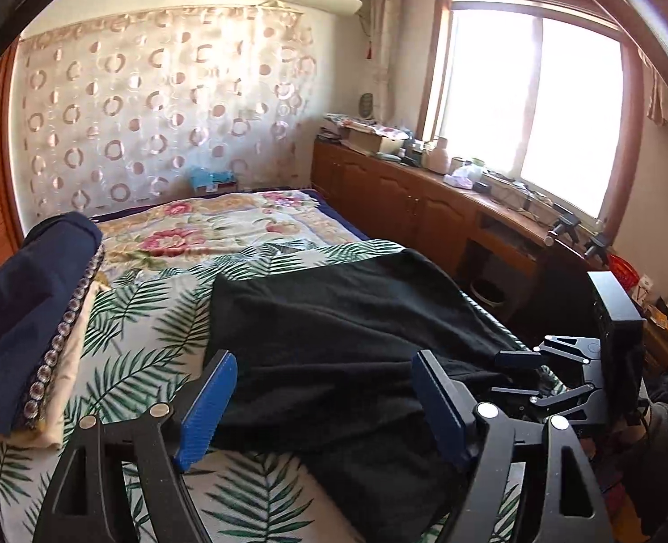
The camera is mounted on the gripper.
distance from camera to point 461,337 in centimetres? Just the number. 31.1
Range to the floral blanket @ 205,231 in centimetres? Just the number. 100.8
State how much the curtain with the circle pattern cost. The photo doesn't show what the curtain cost, so I can't tell.
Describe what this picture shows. A bedroom is seen from behind gripper jaws, with a dark cloth spread on a bed with leaf-print bedding, a circle-patterned curtain at the back, and a wooden counter with cabinets beneath a bright window.
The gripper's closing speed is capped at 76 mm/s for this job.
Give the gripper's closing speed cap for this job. The gripper's closing speed is capped at 76 mm/s.
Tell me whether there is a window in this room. Yes, there is a bright window on the right side of the room.
